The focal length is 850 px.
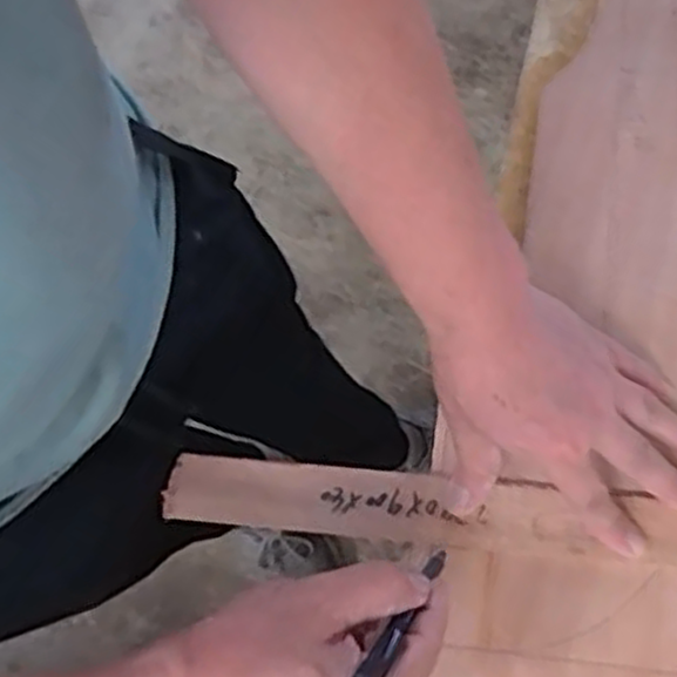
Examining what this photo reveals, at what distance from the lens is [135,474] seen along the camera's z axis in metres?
0.627

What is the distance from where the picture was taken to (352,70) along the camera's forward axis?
334mm

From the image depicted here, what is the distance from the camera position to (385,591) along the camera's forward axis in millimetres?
415

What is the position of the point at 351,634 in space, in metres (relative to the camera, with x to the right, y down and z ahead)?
(0.010, 0.130, 0.403)

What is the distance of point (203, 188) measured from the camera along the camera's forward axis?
0.625 m

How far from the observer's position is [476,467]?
0.480 m

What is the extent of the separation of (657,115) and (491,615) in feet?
1.122

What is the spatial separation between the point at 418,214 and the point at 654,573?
0.252m

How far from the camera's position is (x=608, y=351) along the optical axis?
47.2 centimetres

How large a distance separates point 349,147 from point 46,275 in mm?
126

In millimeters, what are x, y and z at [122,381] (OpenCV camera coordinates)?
(-116, 21, 516)

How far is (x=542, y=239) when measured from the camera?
542mm

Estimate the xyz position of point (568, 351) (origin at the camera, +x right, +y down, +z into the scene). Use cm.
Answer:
(12.4, 0.6, 44.1)

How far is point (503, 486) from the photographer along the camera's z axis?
0.497 metres

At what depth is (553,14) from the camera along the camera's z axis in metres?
0.617
